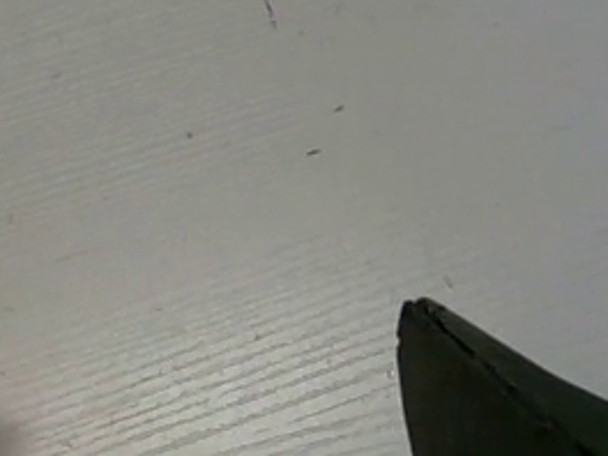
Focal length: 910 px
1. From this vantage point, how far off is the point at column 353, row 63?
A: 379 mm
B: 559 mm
A
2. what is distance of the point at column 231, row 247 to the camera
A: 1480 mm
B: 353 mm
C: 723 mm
B
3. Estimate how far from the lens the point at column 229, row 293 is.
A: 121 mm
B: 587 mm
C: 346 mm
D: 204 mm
C
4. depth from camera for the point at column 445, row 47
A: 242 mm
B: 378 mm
B
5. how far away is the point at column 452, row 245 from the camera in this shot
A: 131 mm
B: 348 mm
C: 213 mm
B
